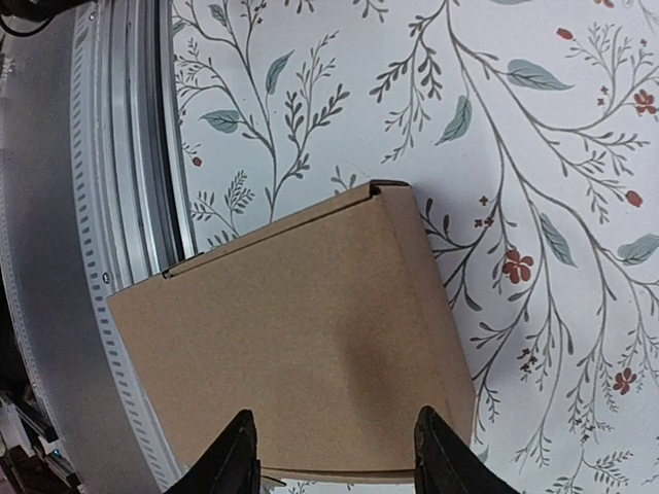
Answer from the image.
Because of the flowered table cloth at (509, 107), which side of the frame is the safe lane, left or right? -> left
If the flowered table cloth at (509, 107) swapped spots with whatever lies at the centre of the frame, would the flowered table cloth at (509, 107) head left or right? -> left
